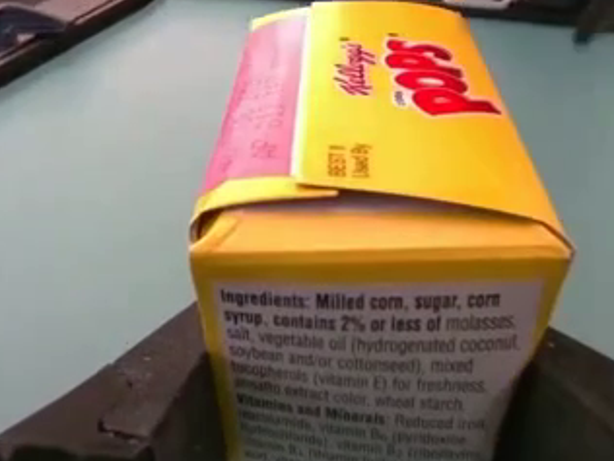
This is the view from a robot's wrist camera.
The camera sees the surface at column 504, row 26 at a depth of 0.482 m.
The straight-line distance between the surface at column 131, row 14 and the surface at column 113, row 88 is 0.153 m.
The surface at column 131, row 14 and the surface at column 251, row 156 differ in depth, and the closer of them is the surface at column 251, row 156.
The distance between the lens and the surface at column 113, row 88 is 0.454 m.
The surface at column 187, row 131 appears at a camera distance of 0.397 m.
Of the surface at column 366, row 452 and the surface at column 546, row 24, the shallower in depth is the surface at column 366, row 452.
The distance of the surface at column 366, row 452 from the surface at column 504, row 26 is about 0.463 m.
